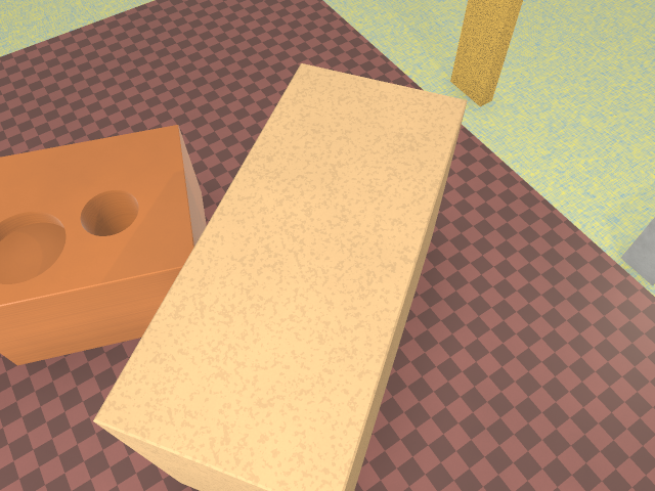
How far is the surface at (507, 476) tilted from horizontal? 0°.
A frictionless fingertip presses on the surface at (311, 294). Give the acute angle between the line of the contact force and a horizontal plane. 90°.
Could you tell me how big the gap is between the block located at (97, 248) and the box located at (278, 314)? 0.022 meters.
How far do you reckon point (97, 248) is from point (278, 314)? 0.139 meters.
